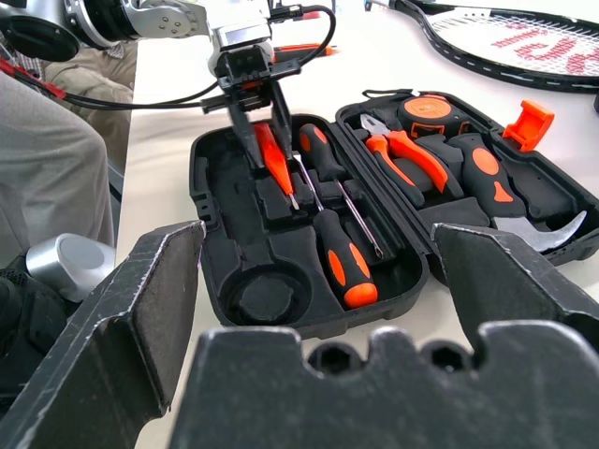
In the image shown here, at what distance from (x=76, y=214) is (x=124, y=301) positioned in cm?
84.3

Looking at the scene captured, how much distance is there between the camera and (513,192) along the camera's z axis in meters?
0.283

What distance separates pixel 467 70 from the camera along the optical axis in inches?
20.63

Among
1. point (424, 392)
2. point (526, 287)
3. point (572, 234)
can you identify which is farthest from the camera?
point (572, 234)

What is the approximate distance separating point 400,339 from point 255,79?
29.5 cm

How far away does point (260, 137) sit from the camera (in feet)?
1.149

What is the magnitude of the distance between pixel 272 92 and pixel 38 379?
0.992 ft

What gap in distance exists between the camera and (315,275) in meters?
0.240

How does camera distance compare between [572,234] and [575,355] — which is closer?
[575,355]

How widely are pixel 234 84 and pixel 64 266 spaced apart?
0.285 metres

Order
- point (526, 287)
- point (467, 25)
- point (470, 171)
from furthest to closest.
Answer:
point (467, 25)
point (470, 171)
point (526, 287)

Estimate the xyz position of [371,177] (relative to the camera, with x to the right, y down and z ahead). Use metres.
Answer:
(0.063, -0.035, 0.308)

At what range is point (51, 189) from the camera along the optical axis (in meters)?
0.730

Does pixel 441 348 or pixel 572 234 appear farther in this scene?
pixel 572 234

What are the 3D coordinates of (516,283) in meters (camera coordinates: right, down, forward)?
(0.040, 0.012, 0.067)

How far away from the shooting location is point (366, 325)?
238 mm

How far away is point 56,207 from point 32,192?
4.9 cm

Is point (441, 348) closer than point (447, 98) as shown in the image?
Yes

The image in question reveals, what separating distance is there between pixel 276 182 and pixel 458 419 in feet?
0.932

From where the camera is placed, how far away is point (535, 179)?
11.64 inches

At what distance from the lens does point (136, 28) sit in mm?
363

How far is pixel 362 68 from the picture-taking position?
0.550m

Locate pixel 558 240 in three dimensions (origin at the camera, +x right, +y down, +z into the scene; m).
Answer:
(0.175, 0.015, 0.245)
